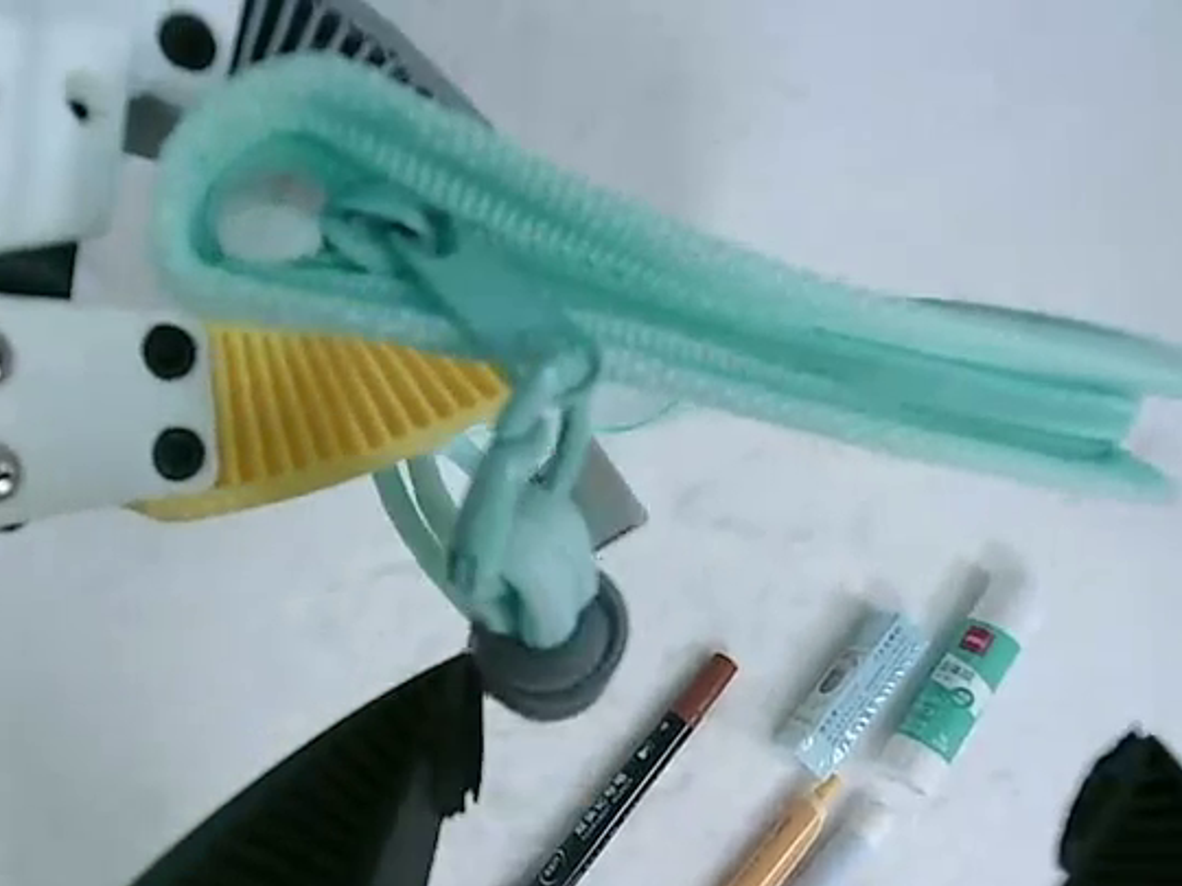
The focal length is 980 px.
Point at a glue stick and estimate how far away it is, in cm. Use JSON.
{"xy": [946, 709], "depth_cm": 34.1}
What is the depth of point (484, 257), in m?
0.099
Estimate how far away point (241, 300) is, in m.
0.093
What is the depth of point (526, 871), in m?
0.313
